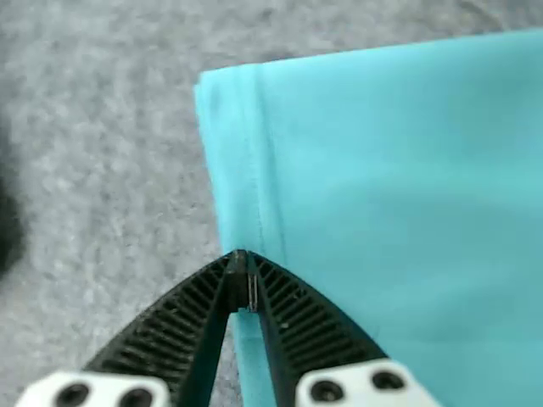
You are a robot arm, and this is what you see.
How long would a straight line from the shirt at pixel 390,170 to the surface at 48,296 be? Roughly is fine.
5 inches
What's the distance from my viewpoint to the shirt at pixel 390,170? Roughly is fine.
5 inches
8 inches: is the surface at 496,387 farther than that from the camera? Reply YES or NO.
NO
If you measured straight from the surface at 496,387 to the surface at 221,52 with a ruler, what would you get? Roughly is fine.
5 inches
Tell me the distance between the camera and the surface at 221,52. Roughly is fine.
5 inches
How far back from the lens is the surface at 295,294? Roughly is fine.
4 inches
